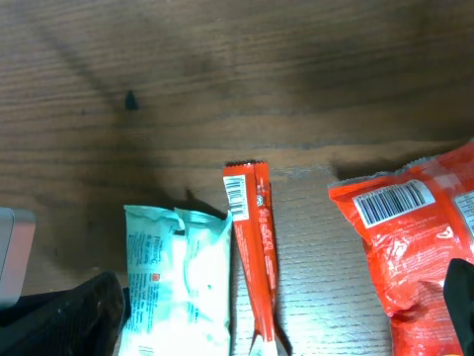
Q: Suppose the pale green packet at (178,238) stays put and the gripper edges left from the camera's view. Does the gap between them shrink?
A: Yes
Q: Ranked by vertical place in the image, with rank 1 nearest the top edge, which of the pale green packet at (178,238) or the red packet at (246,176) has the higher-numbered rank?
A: The pale green packet
